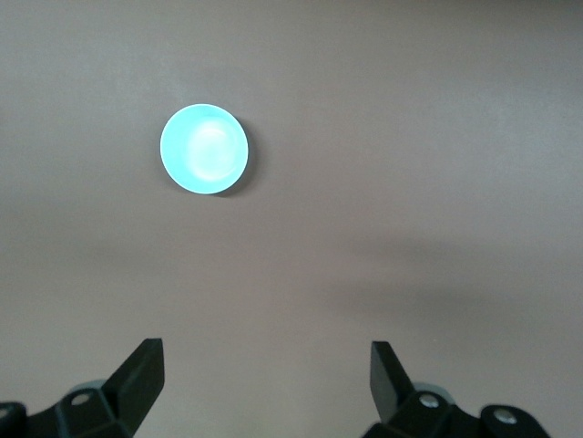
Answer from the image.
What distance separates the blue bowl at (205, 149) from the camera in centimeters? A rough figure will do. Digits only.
51
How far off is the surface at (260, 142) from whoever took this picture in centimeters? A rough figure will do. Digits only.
52
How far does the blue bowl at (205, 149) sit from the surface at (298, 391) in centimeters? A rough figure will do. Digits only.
42
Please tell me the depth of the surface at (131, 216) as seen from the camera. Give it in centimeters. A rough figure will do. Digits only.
54
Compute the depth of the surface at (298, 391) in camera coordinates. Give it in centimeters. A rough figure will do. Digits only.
59
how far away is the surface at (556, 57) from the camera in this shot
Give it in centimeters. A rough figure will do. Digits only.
49
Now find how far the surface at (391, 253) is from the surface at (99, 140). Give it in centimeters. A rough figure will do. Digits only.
47
